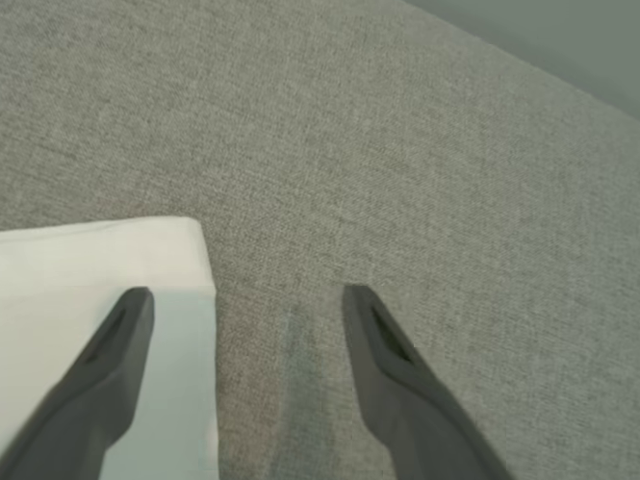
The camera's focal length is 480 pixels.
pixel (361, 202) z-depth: 6.6 inches
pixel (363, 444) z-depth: 5.8 inches
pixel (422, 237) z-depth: 6.8 inches
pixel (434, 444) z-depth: 3.0 inches
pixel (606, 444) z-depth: 7.3 inches
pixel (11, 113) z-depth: 5.0 inches
